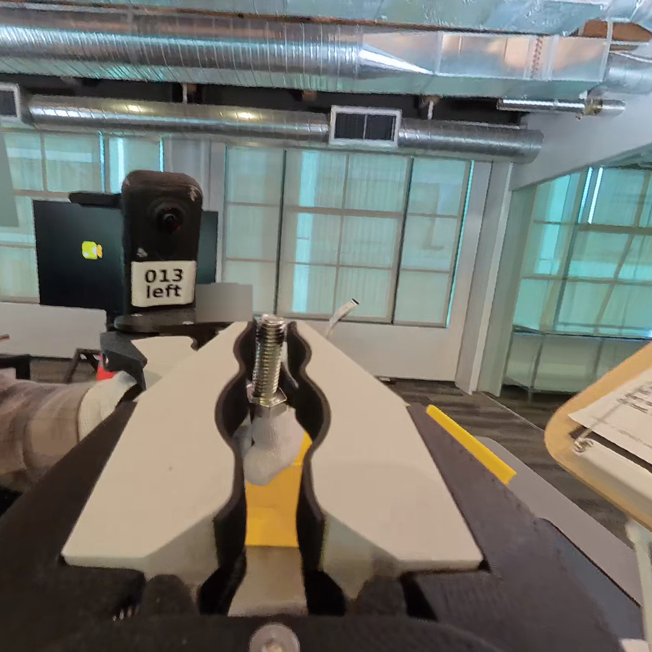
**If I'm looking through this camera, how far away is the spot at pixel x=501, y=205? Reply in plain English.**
Approximately 17.0 feet.

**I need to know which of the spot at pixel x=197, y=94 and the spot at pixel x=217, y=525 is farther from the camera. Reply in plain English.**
It would be the spot at pixel x=197, y=94.

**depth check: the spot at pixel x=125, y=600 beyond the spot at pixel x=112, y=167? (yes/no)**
No

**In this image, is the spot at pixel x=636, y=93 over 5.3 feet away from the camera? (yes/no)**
Yes

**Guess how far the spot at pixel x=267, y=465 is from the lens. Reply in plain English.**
Roughly 0.6 feet.

